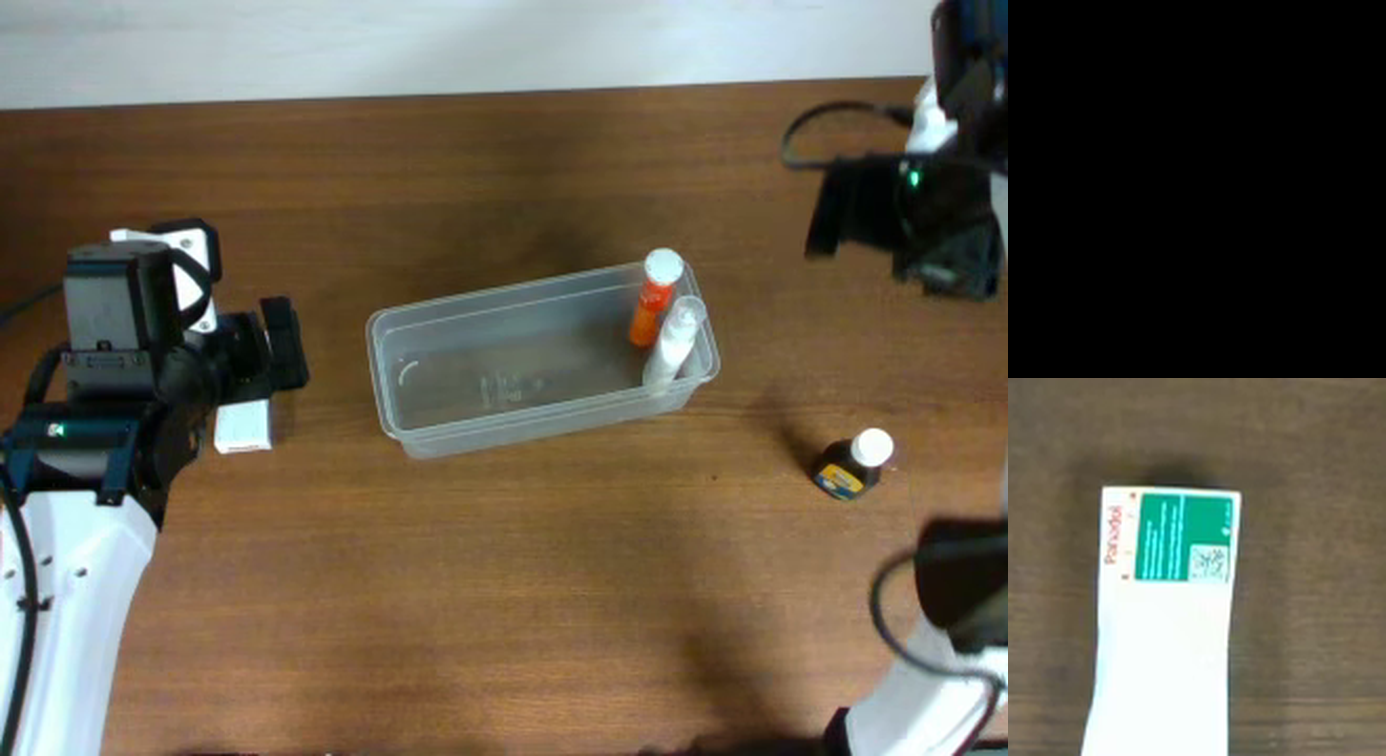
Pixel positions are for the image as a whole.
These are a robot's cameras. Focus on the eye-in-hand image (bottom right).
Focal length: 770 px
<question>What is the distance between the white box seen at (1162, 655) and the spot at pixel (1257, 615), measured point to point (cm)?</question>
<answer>around 4.8cm</answer>
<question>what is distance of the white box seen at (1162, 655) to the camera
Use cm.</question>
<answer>around 28.6cm</answer>
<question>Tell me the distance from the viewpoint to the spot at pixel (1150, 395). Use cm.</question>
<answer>around 33.8cm</answer>
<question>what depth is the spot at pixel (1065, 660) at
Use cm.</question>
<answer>around 31.8cm</answer>
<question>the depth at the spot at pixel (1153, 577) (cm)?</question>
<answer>around 29.0cm</answer>
